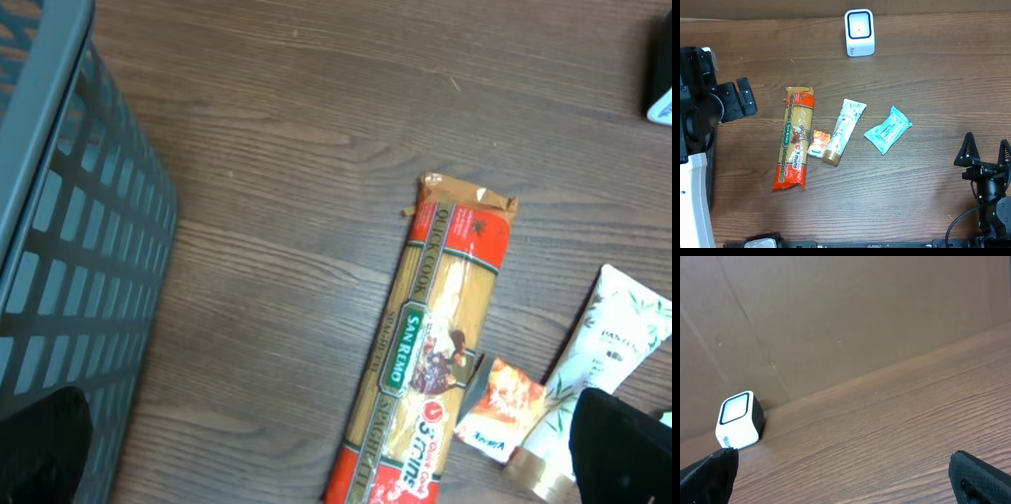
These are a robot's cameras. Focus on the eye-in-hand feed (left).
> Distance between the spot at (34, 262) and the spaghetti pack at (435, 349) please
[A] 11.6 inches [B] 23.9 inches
A
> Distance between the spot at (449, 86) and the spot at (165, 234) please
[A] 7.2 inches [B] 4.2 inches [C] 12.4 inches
C
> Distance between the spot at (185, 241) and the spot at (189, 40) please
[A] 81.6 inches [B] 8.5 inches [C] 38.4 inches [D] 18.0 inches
B
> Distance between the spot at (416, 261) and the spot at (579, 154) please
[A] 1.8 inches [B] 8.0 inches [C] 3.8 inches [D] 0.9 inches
B
